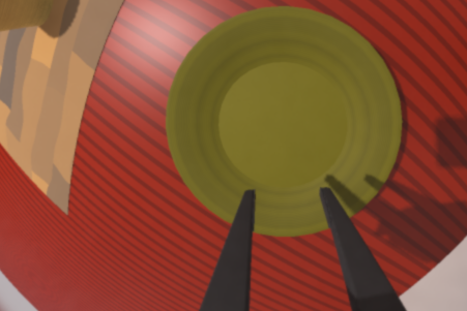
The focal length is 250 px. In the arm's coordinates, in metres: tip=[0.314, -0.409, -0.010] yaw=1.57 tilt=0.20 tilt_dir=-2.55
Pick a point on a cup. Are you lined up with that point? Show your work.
Cup: at (27, 16)
Going straight down, the gripper lands at: (290, 150)
Error right in the picture ≈ -0.265 m
Error up in the picture ≈ 0.156 m
Picture right, in the arm's axes = (cos(yaw), sin(yaw)) = (cos(1.57), sin(1.57)) = (0.001, 1.000)
Picture up, in the arm's axes = (-sin(yaw), cos(yaw)) = (-1.000, 0.001)
Move = error right × picture right + error up × picture up = -0.265 × (0.001, 1.000) + 0.156 × (-1.000, 0.001) = (-0.156, -0.265) m
Target = tip + move = (0.314, -0.409) + (-0.156, -0.265) = (0.158, -0.674) m
Length of the move = √((-0.156)² + (-0.265)²) = 0.308 m
Lined up (within 0.02 m)? 0.308 ≥ 0.02, so no
